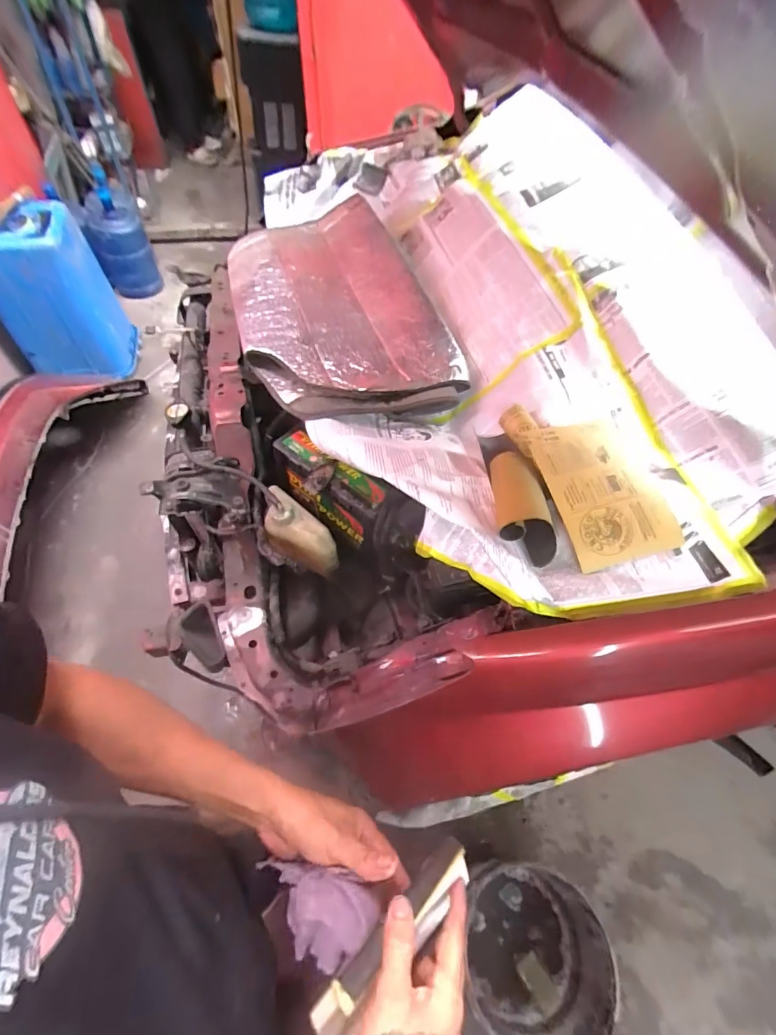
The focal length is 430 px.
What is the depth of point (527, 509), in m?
0.563
